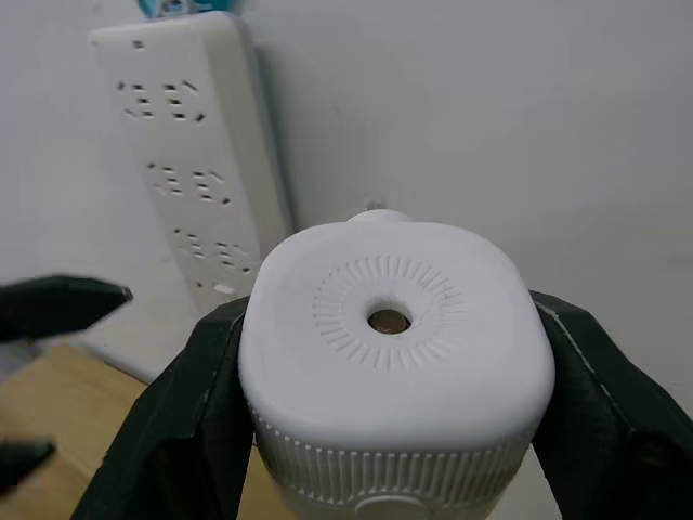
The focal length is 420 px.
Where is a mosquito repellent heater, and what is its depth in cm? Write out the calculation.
Pixel: (397, 362)
Edge pixels: (239, 365), (552, 365)
Size in the image = 552 − 239 = 313 px
Physical size ≈ 5.1 cm
Depth = focal length × physical size ÷ size in the image = 420 × 5.1 ÷ 313 = 6.8 cm
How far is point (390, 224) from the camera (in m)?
0.10
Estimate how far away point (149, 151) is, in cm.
22.1
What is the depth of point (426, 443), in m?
0.06
